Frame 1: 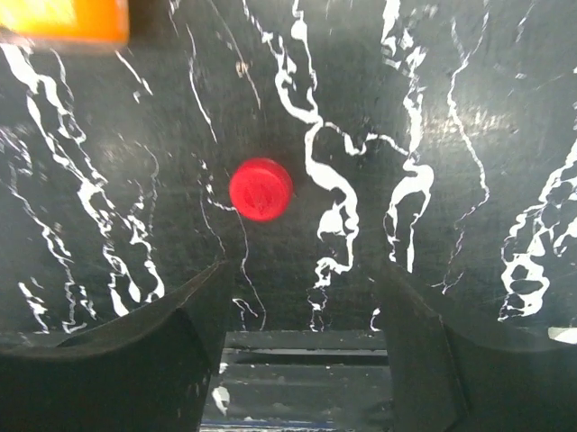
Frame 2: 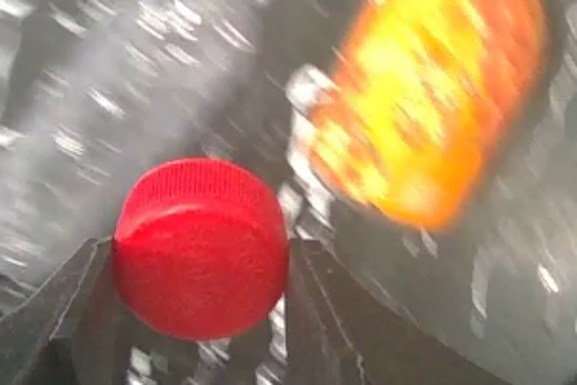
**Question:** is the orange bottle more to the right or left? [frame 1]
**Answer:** left

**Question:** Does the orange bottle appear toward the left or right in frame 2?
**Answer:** right

